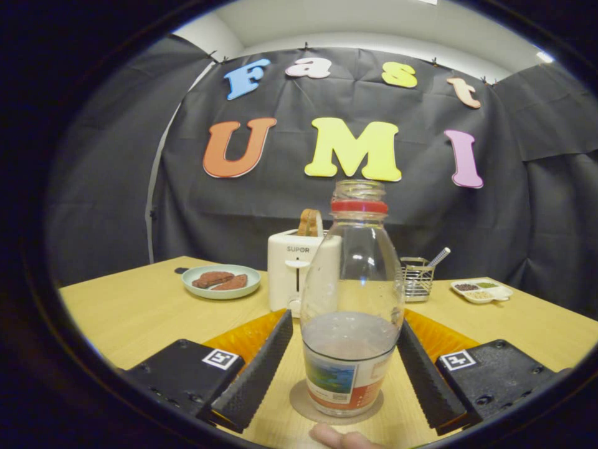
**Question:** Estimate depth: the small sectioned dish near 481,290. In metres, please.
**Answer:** 0.325

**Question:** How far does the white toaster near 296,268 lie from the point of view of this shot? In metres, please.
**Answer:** 0.304

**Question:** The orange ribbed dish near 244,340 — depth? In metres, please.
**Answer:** 0.098

